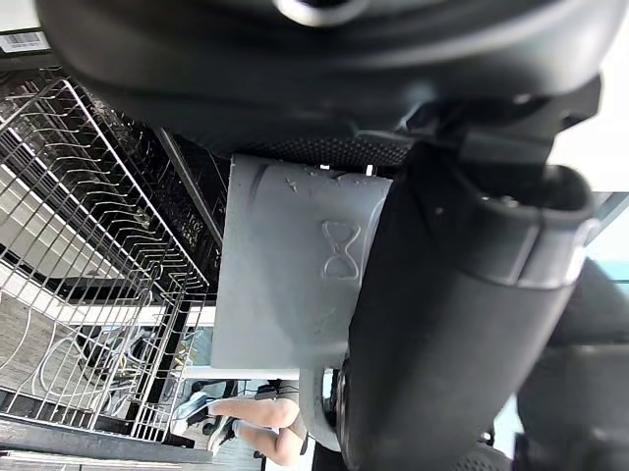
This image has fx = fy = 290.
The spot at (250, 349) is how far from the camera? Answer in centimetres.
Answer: 8.5 centimetres
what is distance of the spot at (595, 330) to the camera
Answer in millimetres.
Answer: 145 millimetres
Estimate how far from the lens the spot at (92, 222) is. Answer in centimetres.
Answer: 50.4 centimetres
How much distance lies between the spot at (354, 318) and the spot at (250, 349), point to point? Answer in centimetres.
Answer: 3.5 centimetres
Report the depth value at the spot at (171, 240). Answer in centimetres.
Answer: 57.0 centimetres
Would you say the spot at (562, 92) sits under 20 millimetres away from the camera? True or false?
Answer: false
